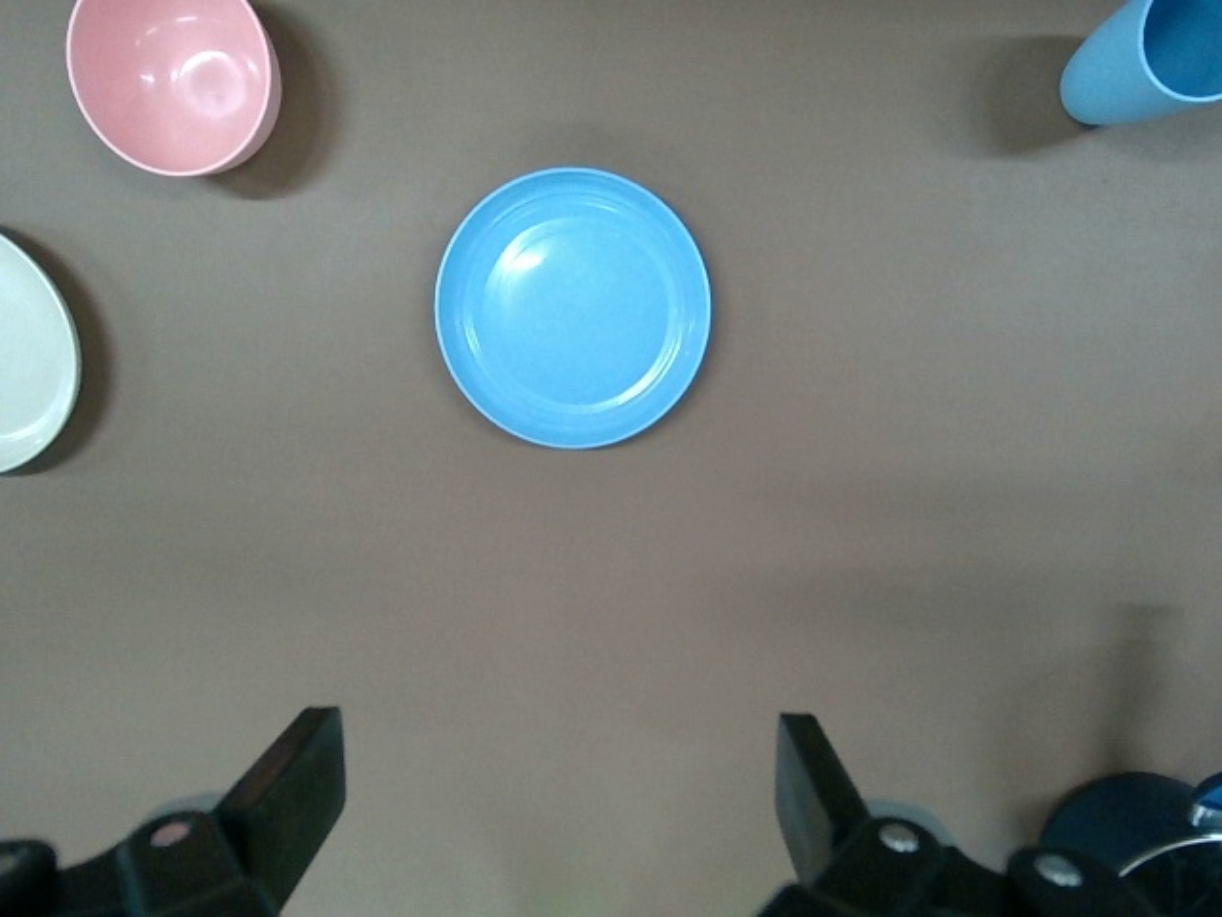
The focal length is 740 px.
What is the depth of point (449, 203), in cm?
54.2
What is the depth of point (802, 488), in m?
0.571
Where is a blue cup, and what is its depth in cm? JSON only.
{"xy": [1177, 42], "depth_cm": 46.9}
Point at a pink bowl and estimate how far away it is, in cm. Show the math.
Position in the image: (176, 77)
Edges: (73, 87), (279, 87)
Span in the image = 279 − 73 = 206 px
Actual span ≈ 13.9 cm
Depth = focal length × actual span ÷ span in the image = 740 × 13.9 ÷ 206 = 49.9 cm
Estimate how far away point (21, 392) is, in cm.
57.2
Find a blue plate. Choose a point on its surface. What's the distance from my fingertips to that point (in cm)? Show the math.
Where the fingertips would meet: pixel (567, 730), depth ≈ 16.4 cm
Blue plate: pixel (575, 304), depth ≈ 54.7 cm
Forward = object depth − fingertip depth = 54.7 − 16.4 = 38.3 cm
Right of the fingertips ≈ -1.9 cm
Down from the fingertips ≈ -17.6 cm
Distance = √(forward² + right² + down²) = √(38.3² + (-1.9)² + (-17.6)²) = 42.2 cm
